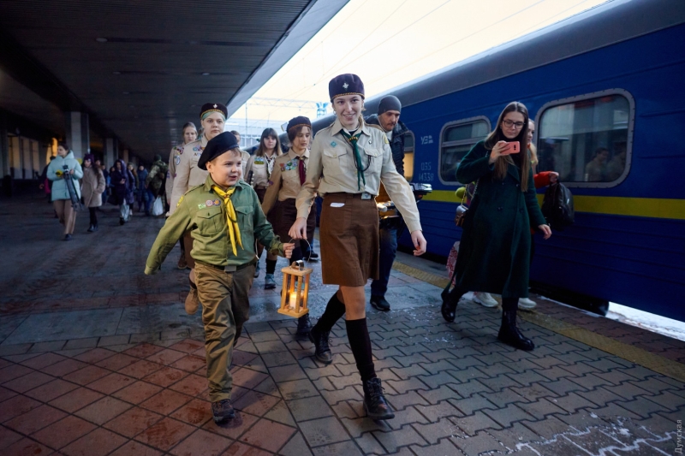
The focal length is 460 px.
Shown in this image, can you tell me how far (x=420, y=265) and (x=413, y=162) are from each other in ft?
6.01

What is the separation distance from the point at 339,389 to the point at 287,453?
750mm

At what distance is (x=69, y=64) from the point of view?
11969mm

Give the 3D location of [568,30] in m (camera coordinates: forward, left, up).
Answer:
(5.00, -2.47, 2.17)

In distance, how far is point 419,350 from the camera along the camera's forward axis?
3748 mm

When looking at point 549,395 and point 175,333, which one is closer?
point 549,395

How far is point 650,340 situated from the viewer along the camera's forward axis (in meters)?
4.07

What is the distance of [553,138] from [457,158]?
179 cm

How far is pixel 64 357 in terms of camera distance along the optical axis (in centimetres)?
348

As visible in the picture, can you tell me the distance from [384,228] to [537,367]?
1996mm

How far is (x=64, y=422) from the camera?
2.58 meters

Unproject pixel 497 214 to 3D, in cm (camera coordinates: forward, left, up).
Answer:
(393, -133, 12)

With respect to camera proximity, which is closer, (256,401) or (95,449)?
(95,449)

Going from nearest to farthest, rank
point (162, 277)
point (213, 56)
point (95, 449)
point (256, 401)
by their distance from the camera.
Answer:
1. point (95, 449)
2. point (256, 401)
3. point (162, 277)
4. point (213, 56)

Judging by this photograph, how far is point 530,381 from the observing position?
3219mm

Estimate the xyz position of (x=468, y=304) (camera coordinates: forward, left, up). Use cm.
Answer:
(519, -144, -87)

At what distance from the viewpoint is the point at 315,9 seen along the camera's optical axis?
8328 millimetres

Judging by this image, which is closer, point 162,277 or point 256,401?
point 256,401

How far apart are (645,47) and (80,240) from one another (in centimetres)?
1012

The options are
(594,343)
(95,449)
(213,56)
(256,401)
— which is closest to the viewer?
(95,449)

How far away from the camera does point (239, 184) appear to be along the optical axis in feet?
9.81

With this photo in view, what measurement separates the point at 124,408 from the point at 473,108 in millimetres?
5607

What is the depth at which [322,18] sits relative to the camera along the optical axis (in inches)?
356
